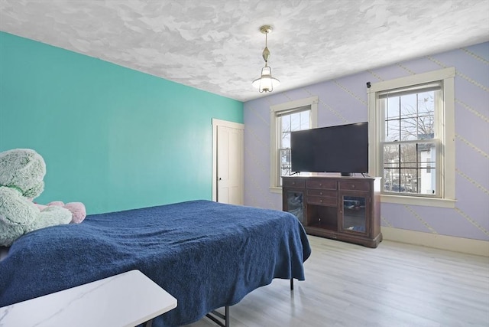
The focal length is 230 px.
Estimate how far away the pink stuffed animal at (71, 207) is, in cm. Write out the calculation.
Edge pixels: (35, 203), (85, 206)
Physical size ~ 34.5 cm
Apparent size = sqrt((85 - 35)**2 + (206 - 203)**2) = 50 px
Depth = focal length * physical size / apparent size = 230 * 34.5 / 50 = 158.7 cm
